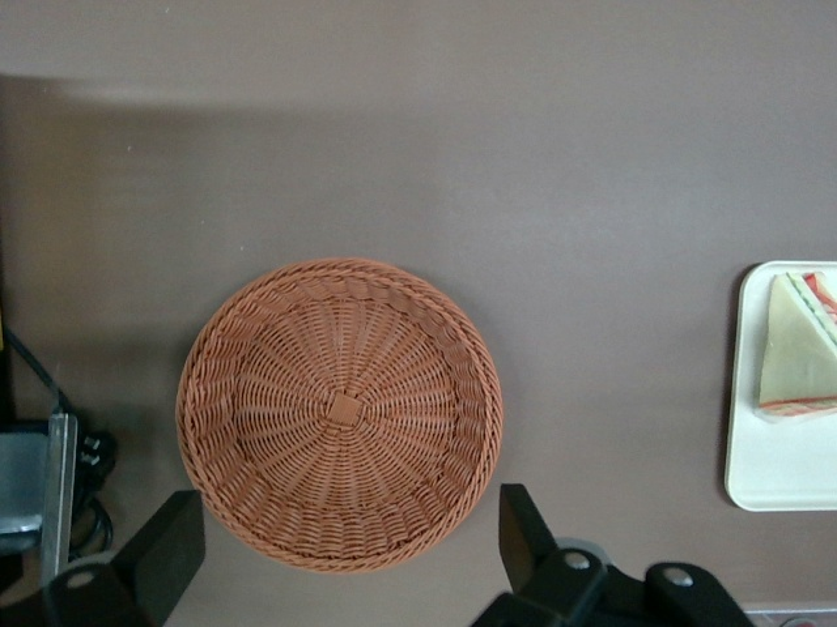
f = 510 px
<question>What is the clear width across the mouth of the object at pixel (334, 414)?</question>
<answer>roughly 27 cm</answer>
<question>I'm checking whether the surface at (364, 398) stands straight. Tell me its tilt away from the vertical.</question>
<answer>roughly 88 deg</answer>
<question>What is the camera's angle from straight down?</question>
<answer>roughly 6 deg</answer>
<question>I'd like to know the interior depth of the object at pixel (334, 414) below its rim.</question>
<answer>roughly 4 cm</answer>
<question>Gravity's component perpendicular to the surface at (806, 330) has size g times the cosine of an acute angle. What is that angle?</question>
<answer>roughly 19 deg</answer>
